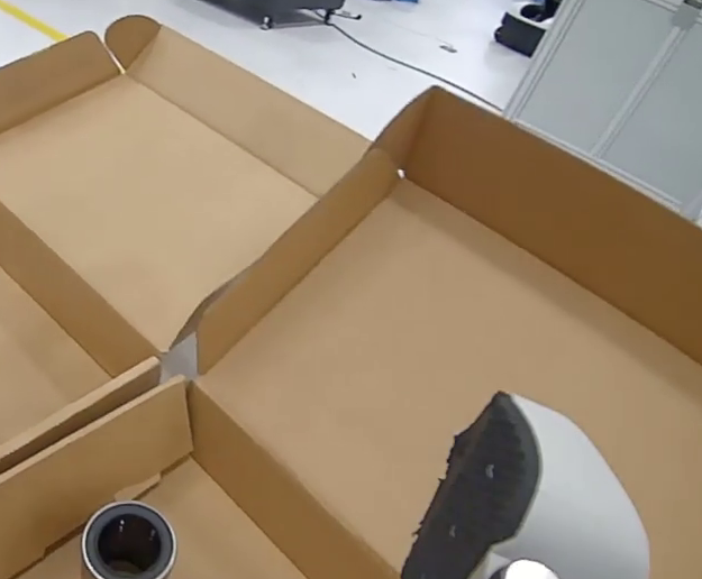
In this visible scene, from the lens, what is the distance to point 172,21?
10.201 ft

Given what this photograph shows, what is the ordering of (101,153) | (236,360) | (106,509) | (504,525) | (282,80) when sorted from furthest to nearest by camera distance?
(282,80) → (101,153) → (236,360) → (106,509) → (504,525)

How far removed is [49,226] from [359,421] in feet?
0.97

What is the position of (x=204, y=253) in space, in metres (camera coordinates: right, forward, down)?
(-0.117, 0.429, -0.031)

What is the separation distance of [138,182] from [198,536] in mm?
307

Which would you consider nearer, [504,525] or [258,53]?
[504,525]

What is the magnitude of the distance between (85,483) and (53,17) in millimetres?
3113

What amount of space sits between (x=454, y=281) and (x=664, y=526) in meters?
0.18

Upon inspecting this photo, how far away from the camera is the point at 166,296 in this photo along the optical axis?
39.3 cm

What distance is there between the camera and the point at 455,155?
38.6 centimetres

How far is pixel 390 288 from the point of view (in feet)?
1.24

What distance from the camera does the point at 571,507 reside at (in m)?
0.08

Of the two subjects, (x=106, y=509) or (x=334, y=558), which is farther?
(x=334, y=558)

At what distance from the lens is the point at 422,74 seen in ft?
12.00

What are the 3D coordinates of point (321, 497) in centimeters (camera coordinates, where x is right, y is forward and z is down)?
(-1.6, 31.8, 12.4)

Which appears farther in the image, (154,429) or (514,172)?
(514,172)

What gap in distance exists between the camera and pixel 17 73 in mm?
471

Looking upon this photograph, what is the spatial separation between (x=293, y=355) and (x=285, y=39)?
134.94 inches

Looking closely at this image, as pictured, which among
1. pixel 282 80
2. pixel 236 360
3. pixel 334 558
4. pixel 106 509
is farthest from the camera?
pixel 282 80

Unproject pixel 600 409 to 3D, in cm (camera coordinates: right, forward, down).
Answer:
(13.9, 34.0, 6.9)

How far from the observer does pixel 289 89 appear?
9.238 feet

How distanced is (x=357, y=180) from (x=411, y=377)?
13.0 centimetres

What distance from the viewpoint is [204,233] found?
0.44 metres
